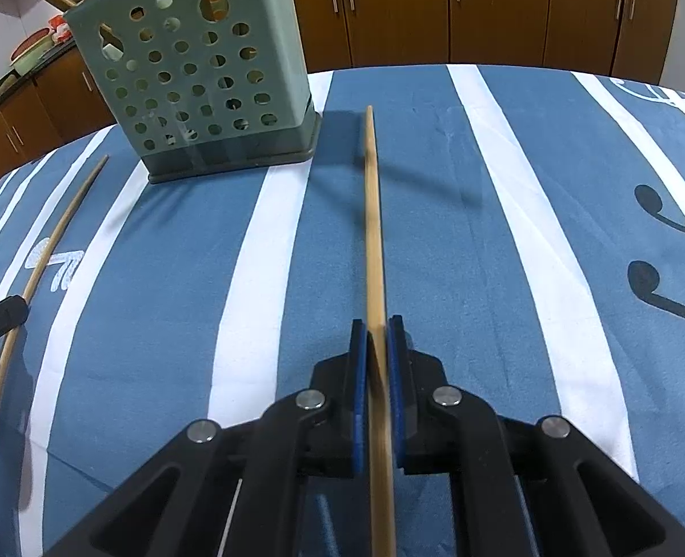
The surface at (343, 31) is at a depth of 1036 mm.
The distance from the camera to the surface at (270, 383) comes out to 130 mm.
The camera depth at the surface at (258, 315) is 148 mm.
From the lens, the surface at (268, 213) is about 184 mm away.
Relative to the camera, the surface at (601, 197) sits at a depth of 154 mm.
Relative to the camera, the surface at (259, 246) sits at a depth of 171 mm.
The z-distance from the camera to the surface at (477, 271) is 142 mm.
